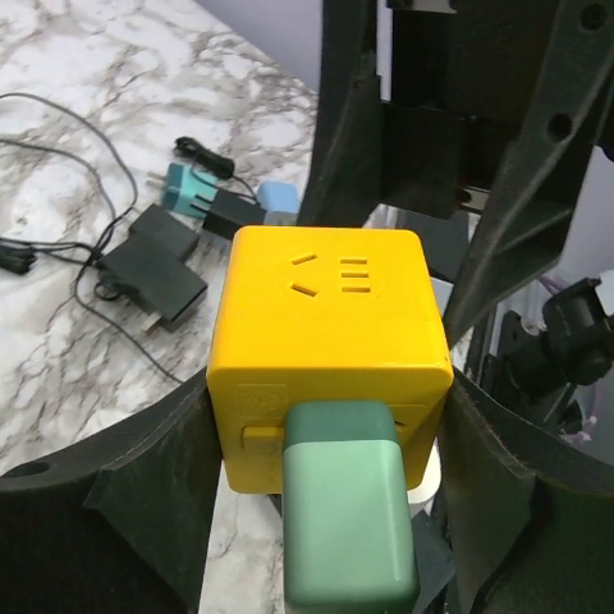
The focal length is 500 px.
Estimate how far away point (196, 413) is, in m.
0.11
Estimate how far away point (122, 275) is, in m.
0.37
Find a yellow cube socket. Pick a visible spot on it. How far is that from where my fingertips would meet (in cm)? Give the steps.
Where the fingertips would meet: at (333, 376), depth ≈ 14.9 cm
Yellow cube socket: at (330, 316), depth ≈ 12.6 cm
Forward = object depth − fingertip depth = 12.6 − 14.9 = -2.3 cm
Right of the fingertips ≈ 0.0 cm
Down from the fingertips ≈ -1.8 cm
Total distance = √(forward² + right² + down²) = √((-2.3)² + 0.0² + (-1.8)²) = 2.9 cm
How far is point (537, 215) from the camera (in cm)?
18.9
